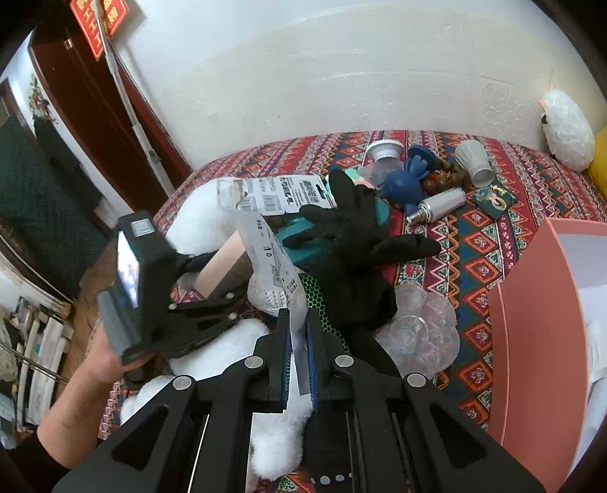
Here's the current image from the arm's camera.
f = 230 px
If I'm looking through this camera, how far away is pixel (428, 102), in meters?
about 0.401m
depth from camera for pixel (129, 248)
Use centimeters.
about 14.2cm
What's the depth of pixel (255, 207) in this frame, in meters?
about 0.315m
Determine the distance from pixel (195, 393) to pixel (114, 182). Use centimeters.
about 186.9cm
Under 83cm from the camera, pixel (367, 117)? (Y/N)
Y
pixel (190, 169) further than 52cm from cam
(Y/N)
Y
